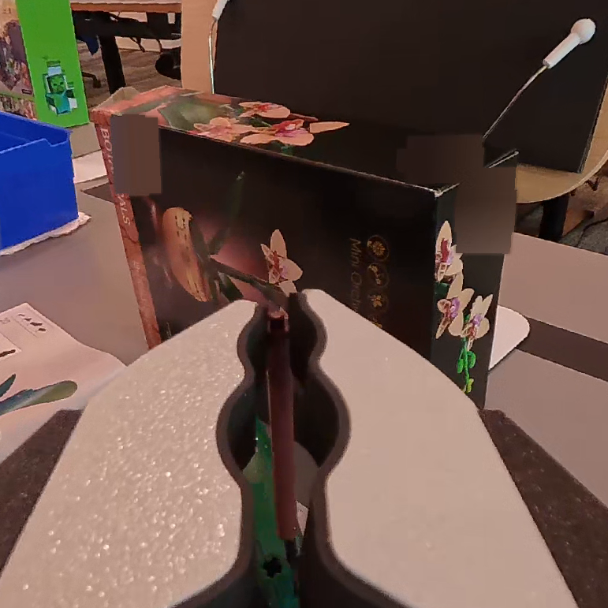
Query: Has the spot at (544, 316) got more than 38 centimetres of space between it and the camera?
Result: yep
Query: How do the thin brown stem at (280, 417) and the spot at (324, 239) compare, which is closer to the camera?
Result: The thin brown stem at (280, 417) is nearer the lens.
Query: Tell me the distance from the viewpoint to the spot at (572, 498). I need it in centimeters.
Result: Close to 7.9 centimetres.
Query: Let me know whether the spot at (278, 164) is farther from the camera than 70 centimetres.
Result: nope
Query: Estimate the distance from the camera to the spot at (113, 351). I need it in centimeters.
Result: Estimated at 51.3 centimetres.
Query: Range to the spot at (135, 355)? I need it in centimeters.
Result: Roughly 50.5 centimetres.
